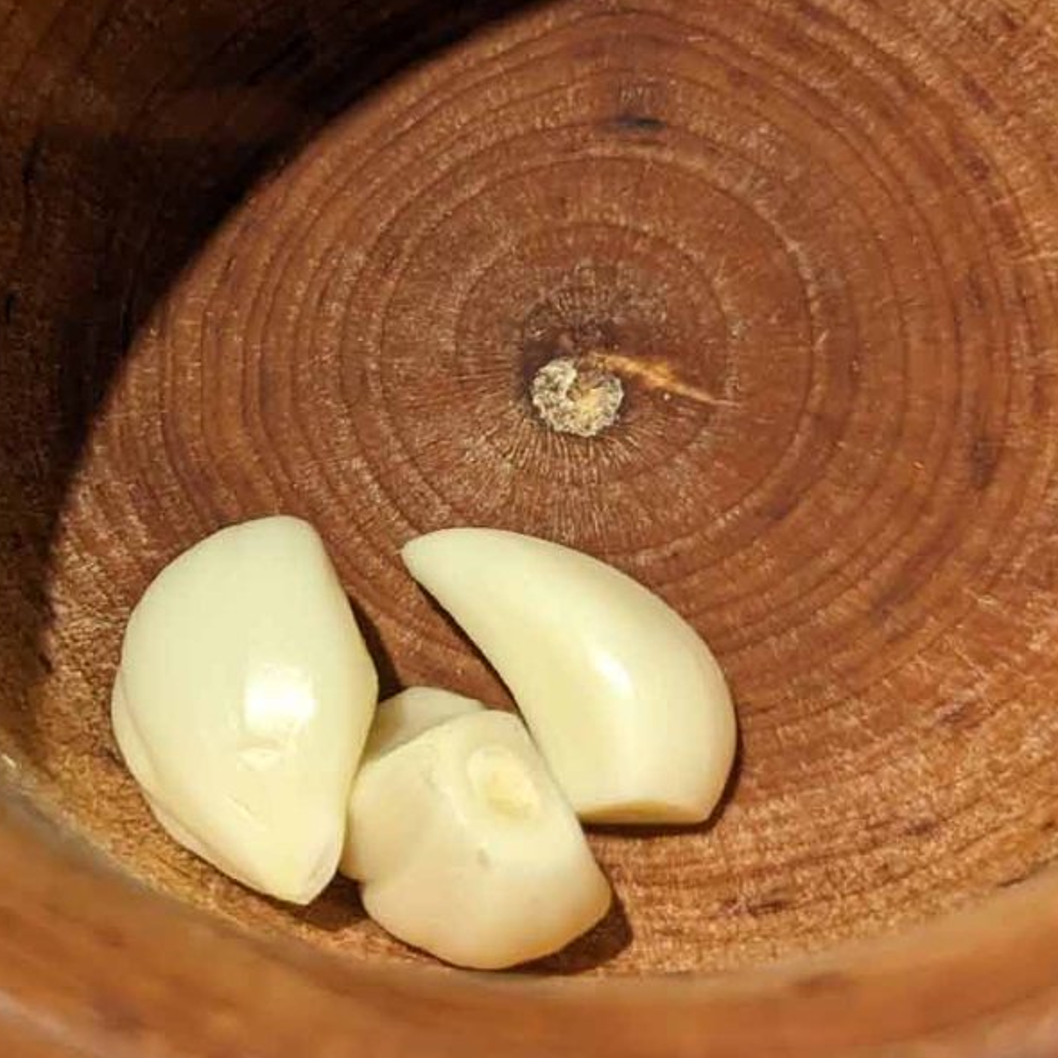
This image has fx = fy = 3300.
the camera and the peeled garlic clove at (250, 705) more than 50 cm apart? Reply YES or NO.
NO

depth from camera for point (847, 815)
23.3 cm

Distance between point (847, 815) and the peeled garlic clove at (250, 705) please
4.3 cm

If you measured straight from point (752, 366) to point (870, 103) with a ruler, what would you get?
2.4 cm

